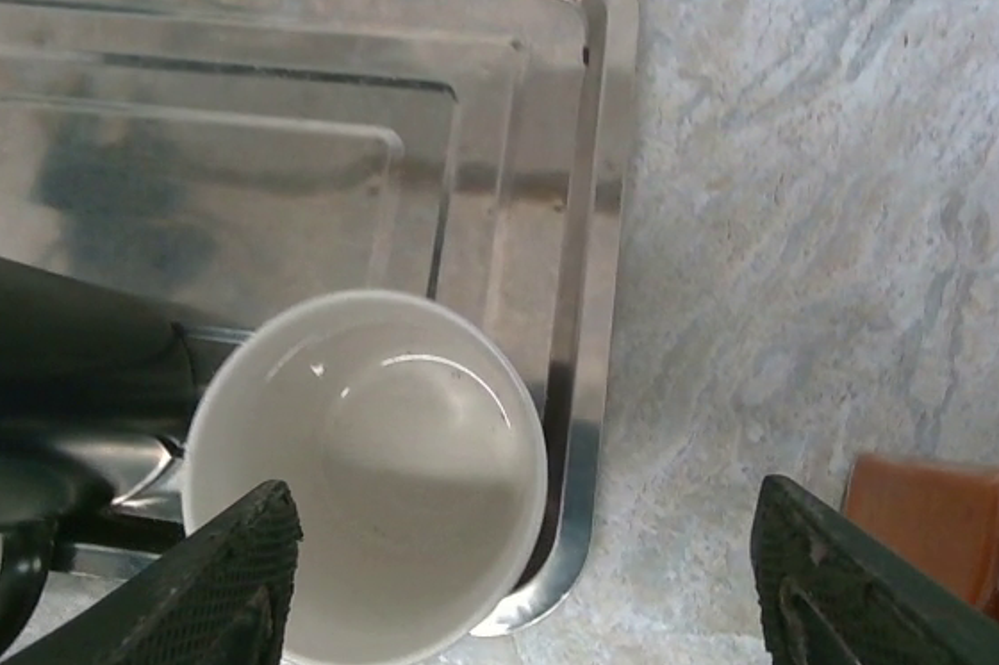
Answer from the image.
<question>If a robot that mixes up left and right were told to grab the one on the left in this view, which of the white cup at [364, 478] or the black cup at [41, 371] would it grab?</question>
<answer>The white cup</answer>
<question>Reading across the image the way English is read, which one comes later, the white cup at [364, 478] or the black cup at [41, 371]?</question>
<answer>The white cup</answer>
